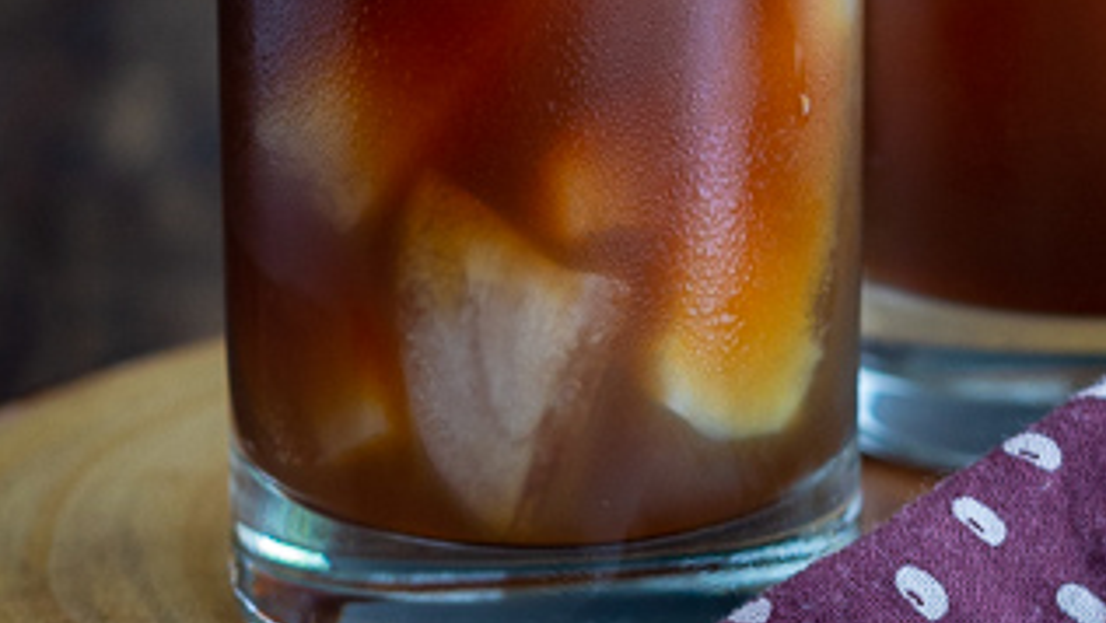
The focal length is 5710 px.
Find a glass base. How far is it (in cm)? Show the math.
Pixel: (505, 586)
Edges: (239, 600), (855, 530)
Apparent size = sqrt((855 - 239)^2 + (600 - 530)^2) = 620 px
Real size: about 5.9 cm
Distance = focal length * real size / apparent size = 5710 * 5.9 / 620 = 54.3 cm
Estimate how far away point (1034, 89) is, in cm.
59.1
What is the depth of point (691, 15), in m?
0.529
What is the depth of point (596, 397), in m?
0.532
